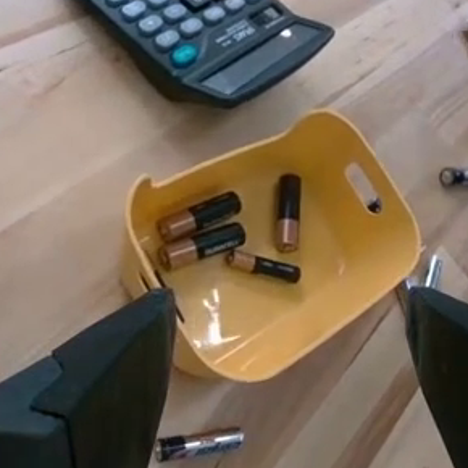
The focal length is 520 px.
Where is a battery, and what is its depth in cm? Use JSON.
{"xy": [217, 241], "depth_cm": 28.9}
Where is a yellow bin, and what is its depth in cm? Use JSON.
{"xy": [255, 323], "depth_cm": 29.4}
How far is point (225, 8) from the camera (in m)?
0.342
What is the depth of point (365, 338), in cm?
32.6
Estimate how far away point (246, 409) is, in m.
0.275
